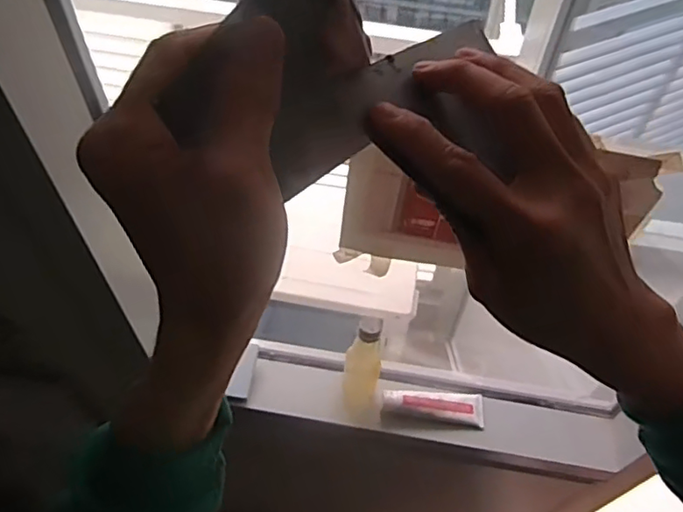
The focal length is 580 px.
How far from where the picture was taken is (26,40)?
0.480 meters

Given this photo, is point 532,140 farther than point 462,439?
No

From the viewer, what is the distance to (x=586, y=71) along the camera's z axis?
87.62 inches

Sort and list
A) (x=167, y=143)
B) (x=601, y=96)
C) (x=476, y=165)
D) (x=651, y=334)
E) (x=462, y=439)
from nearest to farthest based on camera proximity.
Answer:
(x=167, y=143) → (x=476, y=165) → (x=651, y=334) → (x=462, y=439) → (x=601, y=96)

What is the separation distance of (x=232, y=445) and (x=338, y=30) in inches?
59.22

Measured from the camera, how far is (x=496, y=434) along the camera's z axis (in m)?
0.906

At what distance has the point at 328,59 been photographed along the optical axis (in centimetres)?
24.9

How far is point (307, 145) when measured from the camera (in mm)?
264

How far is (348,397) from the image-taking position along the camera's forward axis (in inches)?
36.14

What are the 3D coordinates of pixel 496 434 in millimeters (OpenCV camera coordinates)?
(245, 284, 907)

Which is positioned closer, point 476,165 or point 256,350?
point 476,165

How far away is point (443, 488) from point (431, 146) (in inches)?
65.37

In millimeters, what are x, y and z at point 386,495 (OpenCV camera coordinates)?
(136, 721, 1721)

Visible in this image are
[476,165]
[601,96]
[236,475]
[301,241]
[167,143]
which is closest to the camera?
[167,143]

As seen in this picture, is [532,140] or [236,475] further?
[236,475]

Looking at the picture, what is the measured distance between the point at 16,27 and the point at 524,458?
85.2cm

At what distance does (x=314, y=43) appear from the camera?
9.51 inches

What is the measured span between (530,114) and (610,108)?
91.22 inches

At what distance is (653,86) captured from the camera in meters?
2.038

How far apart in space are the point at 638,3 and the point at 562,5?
1.006 meters

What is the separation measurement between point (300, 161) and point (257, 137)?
0.180 ft

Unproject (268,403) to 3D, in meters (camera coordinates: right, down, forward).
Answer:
(-0.118, 0.243, 0.947)

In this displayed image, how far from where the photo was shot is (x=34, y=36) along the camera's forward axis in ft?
1.604
